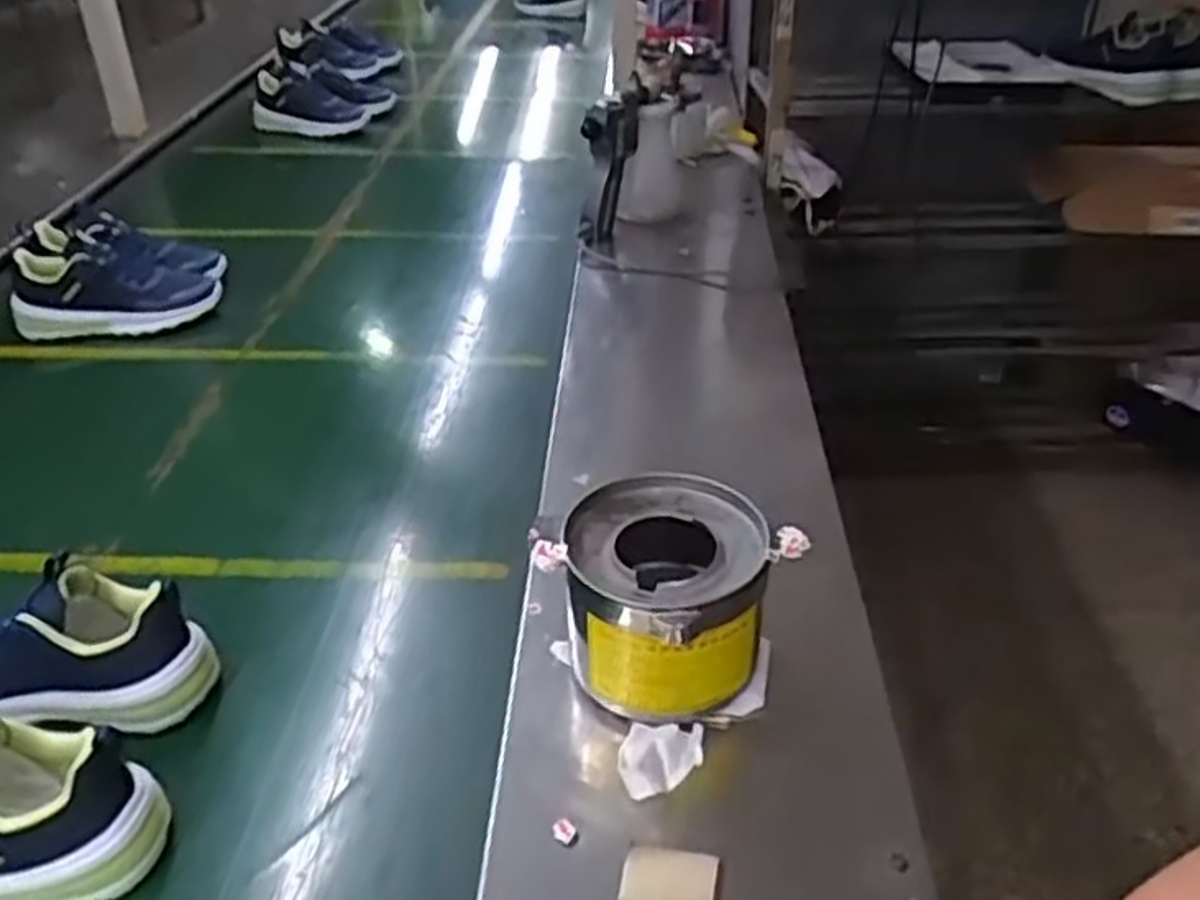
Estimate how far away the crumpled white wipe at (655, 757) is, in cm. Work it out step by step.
Edges: (616, 762), (703, 762)
Physical span ~ 5.7 cm
Span in the image = 703 - 616 = 87 px
Focal length ~ 970 px
Distance = focal length * physical span / span in the image = 970 * 5.7 / 87 = 63.6 cm
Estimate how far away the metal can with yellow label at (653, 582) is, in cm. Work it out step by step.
Edges: (664, 473), (664, 721)
Physical span ~ 17.6 cm
Span in the image = 721 - 473 = 248 px
Distance = focal length * physical span / span in the image = 970 * 17.6 / 248 = 68.8 cm
